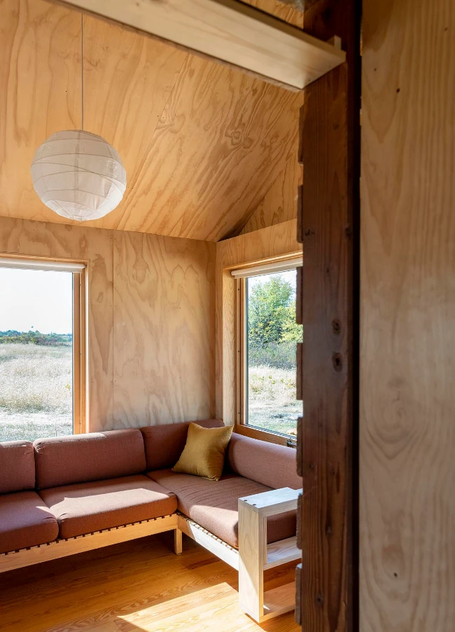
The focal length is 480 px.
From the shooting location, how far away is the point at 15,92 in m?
2.77

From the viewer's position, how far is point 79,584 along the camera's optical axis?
9.55 feet

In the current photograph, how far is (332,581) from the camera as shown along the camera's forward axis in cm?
87

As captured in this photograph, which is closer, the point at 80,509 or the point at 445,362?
the point at 445,362

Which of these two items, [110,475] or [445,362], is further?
[110,475]

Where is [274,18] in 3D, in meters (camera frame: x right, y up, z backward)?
(0.08, 0.49, -0.79)

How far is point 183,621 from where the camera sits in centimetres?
251

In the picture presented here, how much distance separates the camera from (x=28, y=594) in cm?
281

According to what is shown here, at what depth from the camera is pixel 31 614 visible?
2602 mm

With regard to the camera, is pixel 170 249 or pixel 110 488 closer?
pixel 110 488

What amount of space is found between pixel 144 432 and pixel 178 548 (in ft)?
3.01

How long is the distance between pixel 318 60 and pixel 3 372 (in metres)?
3.38

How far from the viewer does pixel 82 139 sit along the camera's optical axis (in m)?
2.04

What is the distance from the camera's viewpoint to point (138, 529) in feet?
10.1

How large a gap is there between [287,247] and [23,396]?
2.29 metres

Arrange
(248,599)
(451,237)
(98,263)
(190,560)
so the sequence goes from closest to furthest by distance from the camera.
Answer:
(451,237) < (248,599) < (190,560) < (98,263)

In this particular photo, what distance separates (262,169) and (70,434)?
8.57ft

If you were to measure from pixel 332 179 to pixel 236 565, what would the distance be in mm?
2457

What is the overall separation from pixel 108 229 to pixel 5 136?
3.50 feet

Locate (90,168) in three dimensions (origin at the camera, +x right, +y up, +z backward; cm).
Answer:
(-59, 64, -206)

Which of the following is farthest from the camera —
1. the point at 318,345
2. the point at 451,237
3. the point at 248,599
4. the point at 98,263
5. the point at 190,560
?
the point at 98,263

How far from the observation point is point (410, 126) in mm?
771

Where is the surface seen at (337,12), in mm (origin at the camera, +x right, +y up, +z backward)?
(204, 564, -886)
